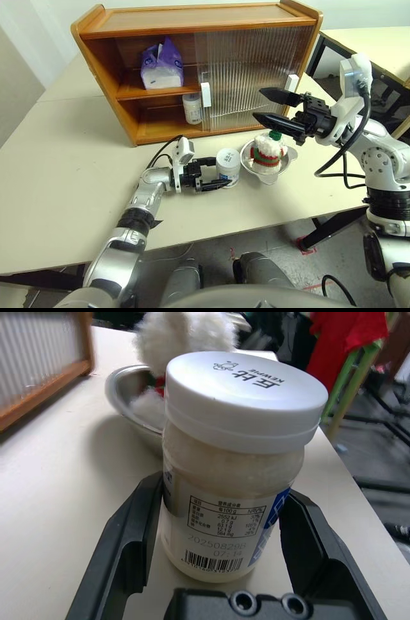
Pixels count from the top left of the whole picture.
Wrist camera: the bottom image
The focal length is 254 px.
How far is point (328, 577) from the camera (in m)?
0.073
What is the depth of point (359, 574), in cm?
6.7
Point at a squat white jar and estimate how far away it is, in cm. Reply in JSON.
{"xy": [233, 472], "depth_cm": 7.5}
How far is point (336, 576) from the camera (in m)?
0.070
